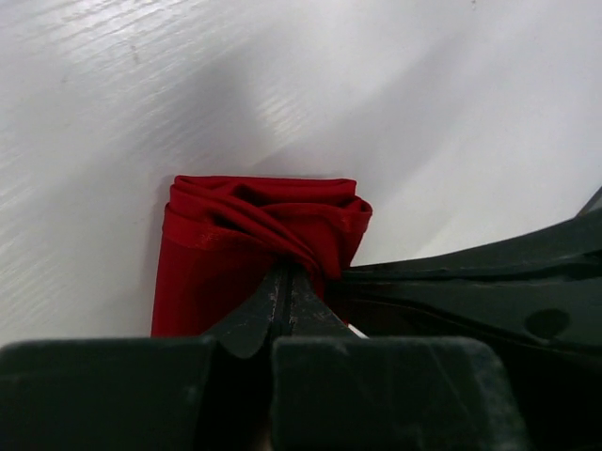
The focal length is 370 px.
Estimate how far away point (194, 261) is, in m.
0.120
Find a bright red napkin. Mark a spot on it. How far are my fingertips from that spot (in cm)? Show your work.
Where the fingertips would meet: pixel (289, 271), depth ~ 14.9 cm
Bright red napkin: pixel (229, 225), depth ~ 12.1 cm
Forward = object depth - fingertip depth = 12.1 - 14.9 = -2.8 cm
Right of the fingertips ~ -1.9 cm
Down from the fingertips ~ -1.8 cm
Total distance = sqrt(forward**2 + right**2 + down**2) = sqrt((-2.8)**2 + (-1.9)**2 + (-1.8)**2) = 3.8 cm
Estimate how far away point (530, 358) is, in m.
0.082
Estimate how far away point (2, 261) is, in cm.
10.6
